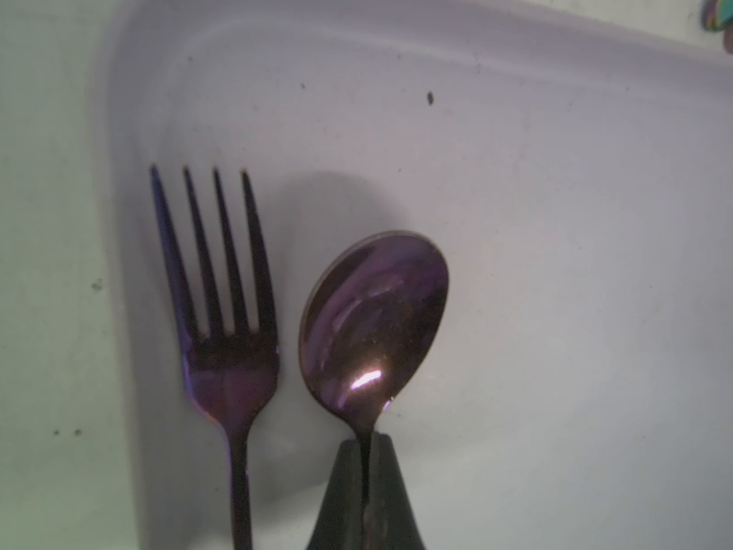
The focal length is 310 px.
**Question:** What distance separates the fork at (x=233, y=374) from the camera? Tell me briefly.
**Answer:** The depth is 3.1 inches.

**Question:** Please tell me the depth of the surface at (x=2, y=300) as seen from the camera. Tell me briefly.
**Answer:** The depth is 2.5 inches.

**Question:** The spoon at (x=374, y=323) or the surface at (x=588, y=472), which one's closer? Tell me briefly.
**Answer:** That's the spoon at (x=374, y=323).

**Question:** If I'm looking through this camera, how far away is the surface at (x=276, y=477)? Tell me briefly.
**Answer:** Estimated at 3.6 inches.

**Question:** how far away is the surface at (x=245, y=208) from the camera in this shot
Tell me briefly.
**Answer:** It's roughly 2.9 inches from the lens.

